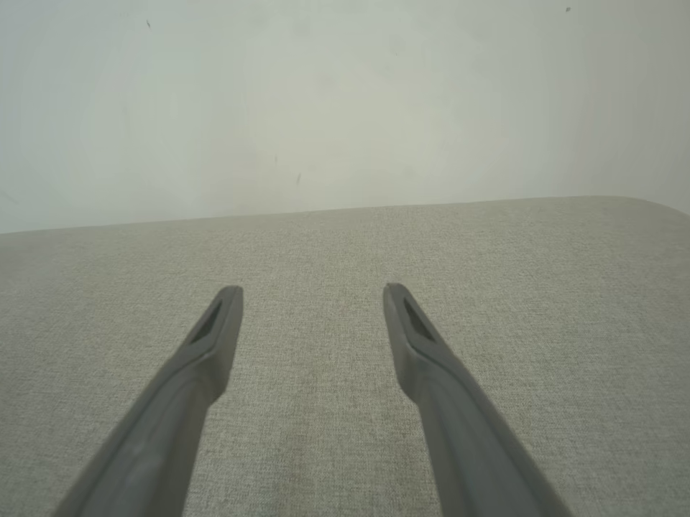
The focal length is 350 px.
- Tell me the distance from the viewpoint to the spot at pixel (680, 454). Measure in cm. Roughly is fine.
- 16 cm.
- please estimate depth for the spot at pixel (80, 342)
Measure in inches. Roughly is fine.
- 10 in.
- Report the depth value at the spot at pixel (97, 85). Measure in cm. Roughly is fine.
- 55 cm.
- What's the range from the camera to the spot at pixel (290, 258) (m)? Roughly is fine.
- 0.33 m.
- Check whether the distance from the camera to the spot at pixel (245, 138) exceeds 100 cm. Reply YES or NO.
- NO.
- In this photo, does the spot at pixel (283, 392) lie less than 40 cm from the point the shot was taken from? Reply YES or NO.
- YES.
